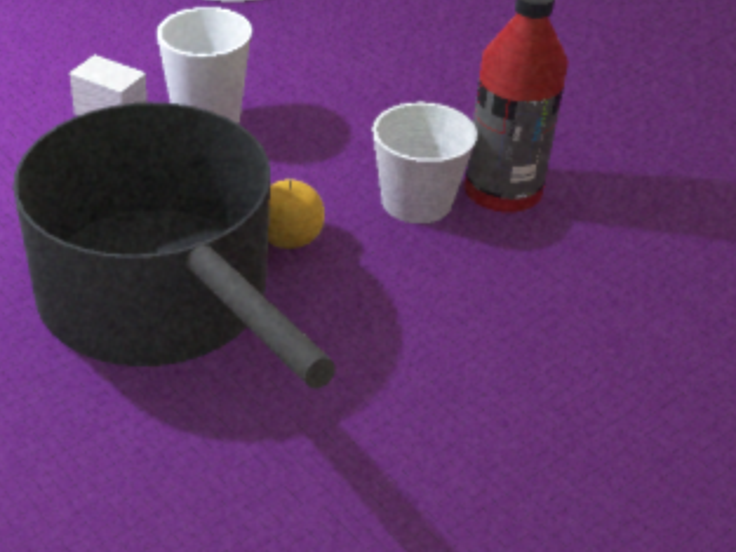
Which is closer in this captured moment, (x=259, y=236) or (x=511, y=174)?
(x=259, y=236)

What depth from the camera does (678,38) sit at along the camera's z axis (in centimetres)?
133.5

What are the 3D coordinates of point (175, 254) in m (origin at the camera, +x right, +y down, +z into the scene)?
(-0.137, -0.015, 0.856)

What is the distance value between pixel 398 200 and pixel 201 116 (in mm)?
190

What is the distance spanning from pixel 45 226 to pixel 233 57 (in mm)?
233

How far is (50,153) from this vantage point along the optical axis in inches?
38.09

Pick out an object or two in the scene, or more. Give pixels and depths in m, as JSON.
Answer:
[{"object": "pot", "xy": [154, 205], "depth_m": 1.063}, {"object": "bottle", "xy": [518, 106], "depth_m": 1.025}, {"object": "cup", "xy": [415, 179], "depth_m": 1.037}]

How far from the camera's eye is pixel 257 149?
960 millimetres

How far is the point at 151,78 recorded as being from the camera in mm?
1233

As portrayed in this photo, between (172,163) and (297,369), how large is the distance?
0.346m

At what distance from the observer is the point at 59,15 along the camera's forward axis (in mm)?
1323

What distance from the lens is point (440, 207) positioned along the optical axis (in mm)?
1072

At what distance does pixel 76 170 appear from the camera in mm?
1002

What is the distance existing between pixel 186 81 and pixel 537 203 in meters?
0.331

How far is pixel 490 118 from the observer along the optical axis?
41.10 inches

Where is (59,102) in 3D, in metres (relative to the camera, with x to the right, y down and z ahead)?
(-0.310, -0.177, 1.193)

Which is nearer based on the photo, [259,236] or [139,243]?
[259,236]
